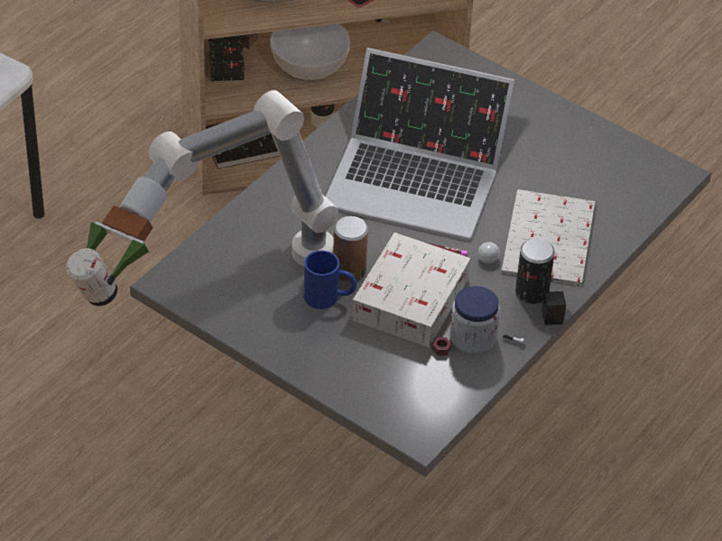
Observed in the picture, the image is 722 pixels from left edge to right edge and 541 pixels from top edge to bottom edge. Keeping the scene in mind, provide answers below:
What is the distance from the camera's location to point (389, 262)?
4231mm

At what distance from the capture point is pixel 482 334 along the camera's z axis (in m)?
4.111

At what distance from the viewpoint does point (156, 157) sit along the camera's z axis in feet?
13.088

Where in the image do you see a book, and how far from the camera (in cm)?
(551, 227), 438.1 cm

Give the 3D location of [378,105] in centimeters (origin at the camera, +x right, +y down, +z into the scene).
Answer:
(3.6, -33.9, 451.1)

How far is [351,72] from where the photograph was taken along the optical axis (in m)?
5.399

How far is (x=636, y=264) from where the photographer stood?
5343 millimetres

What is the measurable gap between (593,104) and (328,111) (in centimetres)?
71.0

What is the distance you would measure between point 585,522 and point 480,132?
3.031ft

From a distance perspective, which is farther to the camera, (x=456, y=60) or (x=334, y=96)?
(x=334, y=96)

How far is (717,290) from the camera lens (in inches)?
208.34

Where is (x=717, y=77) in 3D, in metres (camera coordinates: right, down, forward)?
(0.949, -0.515, 5.835)

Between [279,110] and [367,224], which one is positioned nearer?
[279,110]

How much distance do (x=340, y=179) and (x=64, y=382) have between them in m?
0.960

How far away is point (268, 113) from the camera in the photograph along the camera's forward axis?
3.954m

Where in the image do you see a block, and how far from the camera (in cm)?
[553,307], 417.8 cm

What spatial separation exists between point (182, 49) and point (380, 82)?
108.6 cm

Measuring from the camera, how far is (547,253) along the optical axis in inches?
164.31

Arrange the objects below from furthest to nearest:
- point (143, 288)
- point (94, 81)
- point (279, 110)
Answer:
point (94, 81) > point (143, 288) > point (279, 110)
